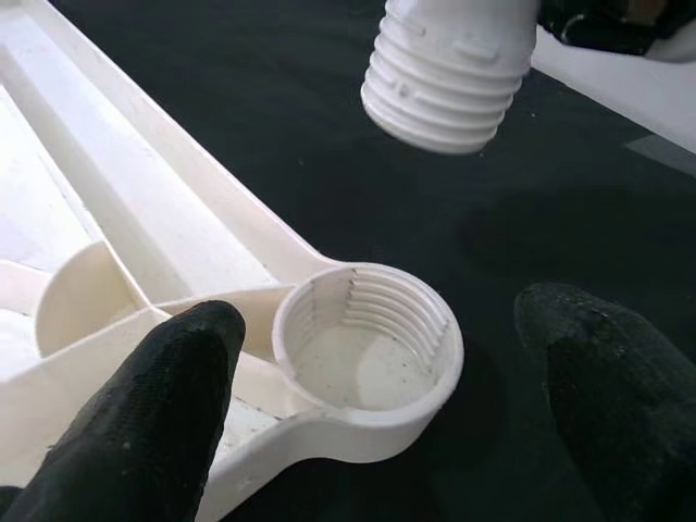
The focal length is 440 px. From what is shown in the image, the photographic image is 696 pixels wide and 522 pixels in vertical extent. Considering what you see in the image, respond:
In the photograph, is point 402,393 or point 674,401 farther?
point 402,393

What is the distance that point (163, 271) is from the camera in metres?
0.222

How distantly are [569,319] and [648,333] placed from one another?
1.3cm

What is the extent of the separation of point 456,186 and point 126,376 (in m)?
0.271

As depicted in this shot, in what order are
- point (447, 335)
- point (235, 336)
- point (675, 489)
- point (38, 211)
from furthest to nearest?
1. point (38, 211)
2. point (447, 335)
3. point (235, 336)
4. point (675, 489)

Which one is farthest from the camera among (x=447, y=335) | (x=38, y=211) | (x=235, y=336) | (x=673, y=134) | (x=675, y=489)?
(x=673, y=134)

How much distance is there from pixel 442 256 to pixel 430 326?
9.2 centimetres

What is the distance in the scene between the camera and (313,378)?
0.579 feet

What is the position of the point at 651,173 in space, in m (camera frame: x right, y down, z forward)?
(0.246, -0.074, 0.353)

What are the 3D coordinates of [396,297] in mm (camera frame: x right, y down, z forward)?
(19, 14, 183)

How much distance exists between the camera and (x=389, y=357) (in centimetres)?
18.7

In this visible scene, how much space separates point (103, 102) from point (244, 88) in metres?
0.106

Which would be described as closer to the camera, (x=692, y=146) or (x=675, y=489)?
(x=675, y=489)

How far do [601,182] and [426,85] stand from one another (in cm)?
24.8

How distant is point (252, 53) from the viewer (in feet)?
1.330

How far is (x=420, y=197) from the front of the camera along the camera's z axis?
29.4 cm

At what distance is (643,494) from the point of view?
0.063 meters

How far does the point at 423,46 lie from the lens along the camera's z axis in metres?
0.148

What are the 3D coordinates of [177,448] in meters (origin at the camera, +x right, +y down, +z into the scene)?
(-0.026, 0.028, 0.066)

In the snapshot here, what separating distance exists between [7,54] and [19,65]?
0.76 inches

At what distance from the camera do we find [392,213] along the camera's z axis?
0.281 metres

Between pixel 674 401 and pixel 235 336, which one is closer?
pixel 674 401

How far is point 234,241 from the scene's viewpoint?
0.241 m
